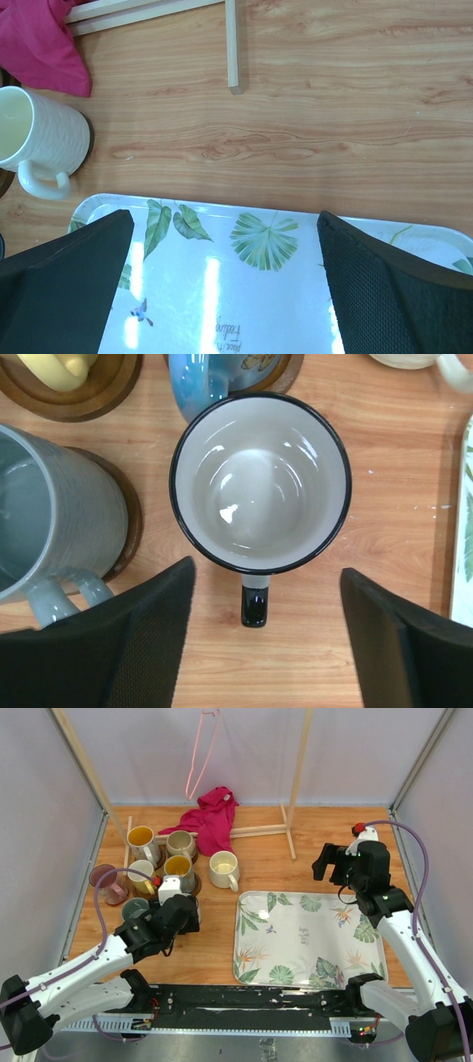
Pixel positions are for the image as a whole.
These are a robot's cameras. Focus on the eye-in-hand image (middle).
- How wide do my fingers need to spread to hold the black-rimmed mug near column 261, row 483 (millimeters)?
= 87
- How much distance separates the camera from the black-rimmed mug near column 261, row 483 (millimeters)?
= 173
